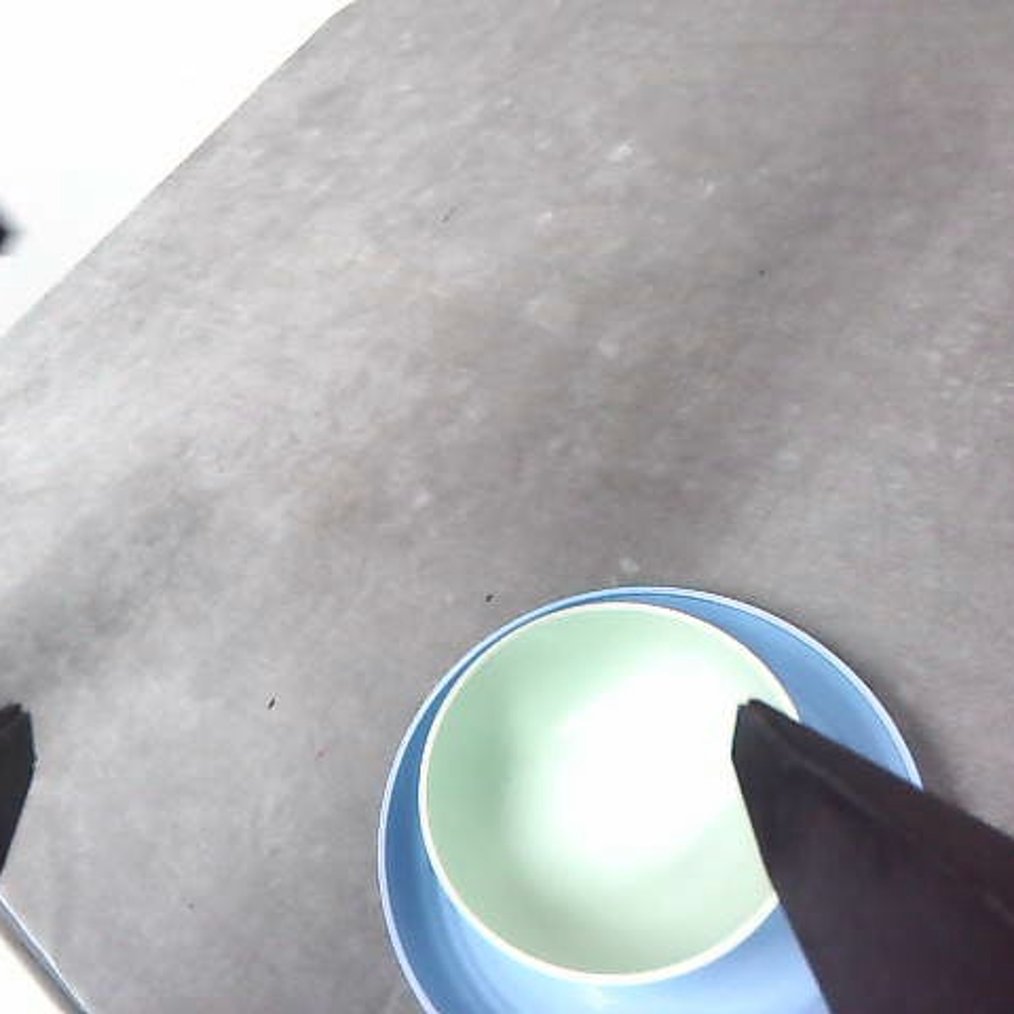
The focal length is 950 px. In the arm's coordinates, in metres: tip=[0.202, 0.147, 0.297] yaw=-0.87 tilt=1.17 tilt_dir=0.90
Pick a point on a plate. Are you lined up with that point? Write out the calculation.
Plate: pixel (419, 930)
Going straight down, the gripper lands: below the picture
Gap right in the picture ≈ -0.096 m
Gap up in the picture ≈ 0.071 m
Picture right, in the arm's axes = (cos(yaw), sin(yaw)) = (cos(-0.87), sin(-0.87)) = (0.645, -0.764)
Picture up, in the arm's axes = (-sin(yaw), cos(yaw)) = (0.764, 0.645)
Move = gap right × picture right + gap up × picture up = -0.096 × (0.645, -0.764) + 0.071 × (0.764, 0.645) = (-0.008, 0.119) m
Target = tip + move = (0.202, 0.147) + (-0.008, 0.119) = (0.194, 0.266) m
Distance to move = √((-0.008)² + 0.119²) = 0.119 m
Lined up (within 0.02 m)? 0.119 ≥ 0.02, so no
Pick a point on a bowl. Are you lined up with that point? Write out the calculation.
Bowl: pixel (603, 789)
Going straight down, the gripper lands: below the picture
Gap right in the picture ≈ -0.021 m
Gap up in the picture ≈ 0.120 m
Picture right, in the arm's axes = (cos(yaw), sin(yaw)) = (cos(-0.87), sin(-0.87)) = (0.645, -0.764)
Picture up, in the arm's axes = (-sin(yaw), cos(yaw)) = (0.764, 0.645)
Move = gap right × picture right + gap up × picture up = -0.021 × (0.645, -0.764) + 0.120 × (0.764, 0.645) = (0.078, 0.093) m
Target = tip + move = (0.202, 0.147) + (0.078, 0.093) = (0.280, 0.240) m
Distance to move = √(0.078² + 0.093²) = 0.121 m
Lined up (within 0.02 m)? 0.121 ≥ 0.02, so no
